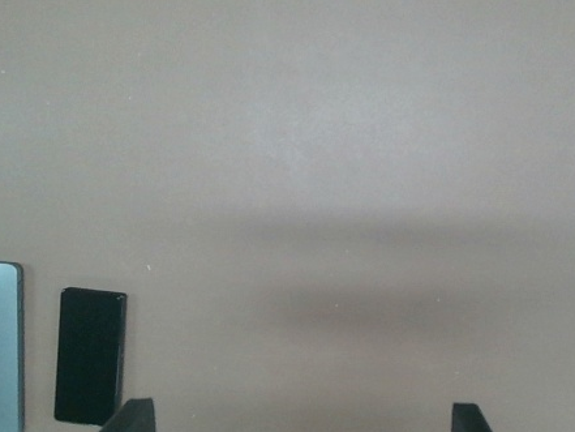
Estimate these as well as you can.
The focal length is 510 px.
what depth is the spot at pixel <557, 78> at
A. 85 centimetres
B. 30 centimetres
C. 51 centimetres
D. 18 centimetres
C

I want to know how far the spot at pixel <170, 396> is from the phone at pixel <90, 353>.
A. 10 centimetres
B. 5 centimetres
A

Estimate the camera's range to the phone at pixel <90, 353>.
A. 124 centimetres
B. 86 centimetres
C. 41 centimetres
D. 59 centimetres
D

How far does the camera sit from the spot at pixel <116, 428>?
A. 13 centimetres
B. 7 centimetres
A

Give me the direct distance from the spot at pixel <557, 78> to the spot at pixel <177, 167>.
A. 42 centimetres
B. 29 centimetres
A

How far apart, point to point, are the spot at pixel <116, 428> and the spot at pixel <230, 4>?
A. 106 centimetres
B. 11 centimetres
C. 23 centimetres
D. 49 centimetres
D

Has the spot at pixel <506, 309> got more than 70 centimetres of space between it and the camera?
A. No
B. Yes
A

